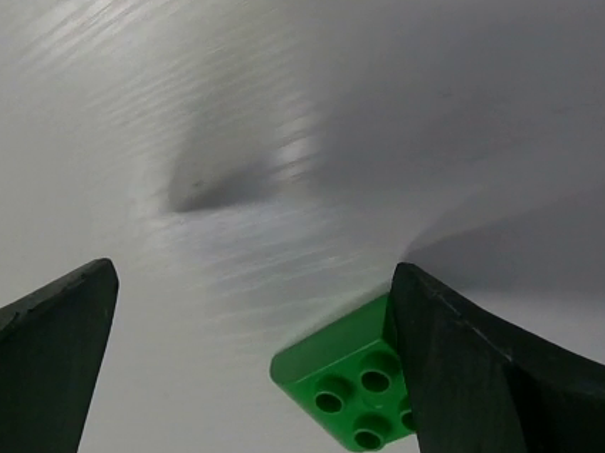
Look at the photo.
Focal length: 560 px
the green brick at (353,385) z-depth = 6 in
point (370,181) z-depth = 6 in
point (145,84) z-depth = 6 in
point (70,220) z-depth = 7 in
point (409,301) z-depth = 5 in
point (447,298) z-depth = 4 in
